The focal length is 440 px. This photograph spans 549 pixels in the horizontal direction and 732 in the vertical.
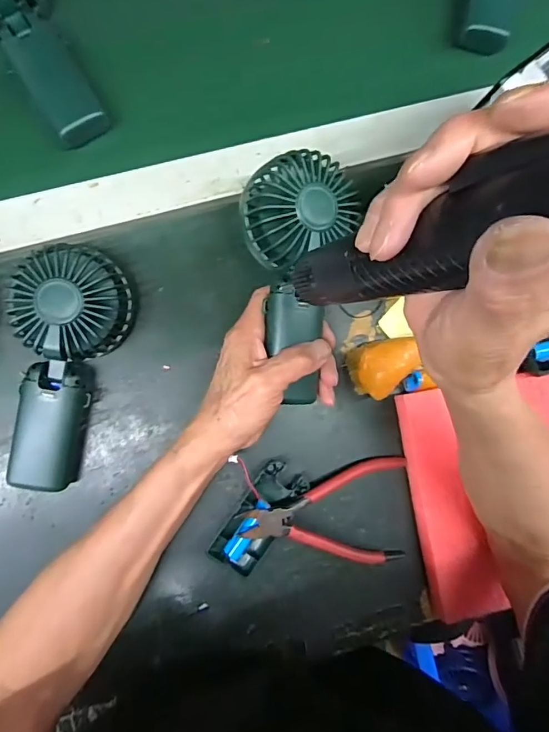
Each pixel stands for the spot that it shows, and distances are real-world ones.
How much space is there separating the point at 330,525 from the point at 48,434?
0.790 ft

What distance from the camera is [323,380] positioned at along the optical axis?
0.345 m

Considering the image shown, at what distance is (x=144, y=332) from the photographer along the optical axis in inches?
14.60

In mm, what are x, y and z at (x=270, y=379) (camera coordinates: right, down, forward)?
(-2, 9, 298)

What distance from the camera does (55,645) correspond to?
0.298m

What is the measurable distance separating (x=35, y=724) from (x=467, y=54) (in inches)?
24.40

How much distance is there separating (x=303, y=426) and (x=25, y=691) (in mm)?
265

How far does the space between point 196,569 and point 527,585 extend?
25.7cm

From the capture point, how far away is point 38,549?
13.91 inches

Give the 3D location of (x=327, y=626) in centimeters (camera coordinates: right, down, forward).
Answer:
(4.5, 22.5, 38.3)

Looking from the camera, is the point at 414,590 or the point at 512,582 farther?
the point at 414,590

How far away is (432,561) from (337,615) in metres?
0.095

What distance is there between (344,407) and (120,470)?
7.74 inches

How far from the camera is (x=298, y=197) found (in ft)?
1.005

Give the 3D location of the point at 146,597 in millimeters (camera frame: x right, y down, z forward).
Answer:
(-104, 188, 360)

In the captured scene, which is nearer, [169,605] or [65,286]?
[65,286]

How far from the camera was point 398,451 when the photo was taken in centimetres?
38.8

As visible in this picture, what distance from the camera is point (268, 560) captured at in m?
0.377

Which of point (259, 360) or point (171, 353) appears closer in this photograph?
point (259, 360)

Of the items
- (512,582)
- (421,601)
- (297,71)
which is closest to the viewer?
(512,582)

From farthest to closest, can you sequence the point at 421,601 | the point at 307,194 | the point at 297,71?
the point at 297,71, the point at 421,601, the point at 307,194

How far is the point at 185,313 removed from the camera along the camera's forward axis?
0.371 meters

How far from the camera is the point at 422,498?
1.216 feet
